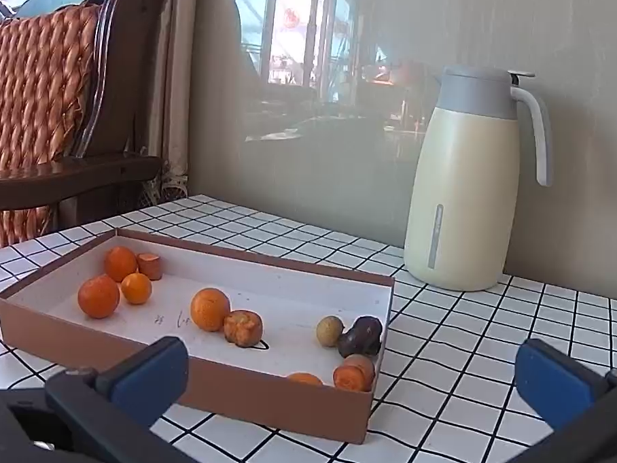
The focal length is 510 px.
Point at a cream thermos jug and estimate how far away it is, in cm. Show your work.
Position in the image: (469, 164)
Edges: (461, 289), (504, 71)
Size in pixels = √((504 - 461)² + (289 - 71)²) = 222 px
Physical size ≈ 27.3 cm
Depth = focal length · physical size / size in pixels = 510 · 27.3 / 222 = 62.7 cm
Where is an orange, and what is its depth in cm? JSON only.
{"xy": [99, 296], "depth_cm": 43.9}
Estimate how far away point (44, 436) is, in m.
0.07
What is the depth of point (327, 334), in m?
0.46
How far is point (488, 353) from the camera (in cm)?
48.5
